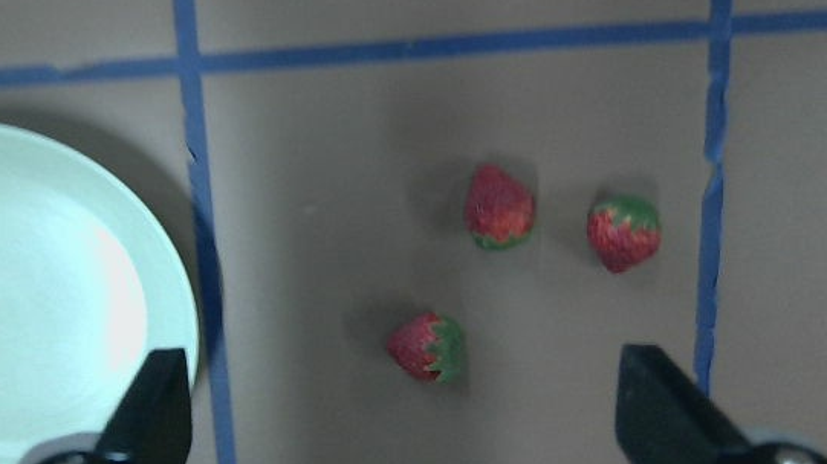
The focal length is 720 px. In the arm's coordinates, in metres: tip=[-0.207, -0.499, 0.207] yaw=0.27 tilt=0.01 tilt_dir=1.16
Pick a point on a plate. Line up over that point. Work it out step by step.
Plate: at (17, 284)
Spot straight below the gripper: (380, 206)
Error right in the image ≈ -0.173 m
Error up in the image ≈ -0.035 m
Image right, in the arm's axes = (cos(yaw), sin(yaw)) = (cos(0.27), sin(0.27)) = (0.964, 0.267)
Image up, in the arm's axes = (-sin(yaw), cos(yaw)) = (-0.267, 0.964)
Move = error right × image right + error up × image up = -0.173 × (0.964, 0.267) + (-0.035) × (-0.267, 0.964) = (-0.157, -0.080) m
Goal = tip + move = (-0.207, -0.499) + (-0.157, -0.080) = (-0.364, -0.579) m
Length of the move = √((-0.157)² + (-0.080)²) = 0.176 m
Lined up before the move (within 0.02 m)? 0.176 ≥ 0.02, so no
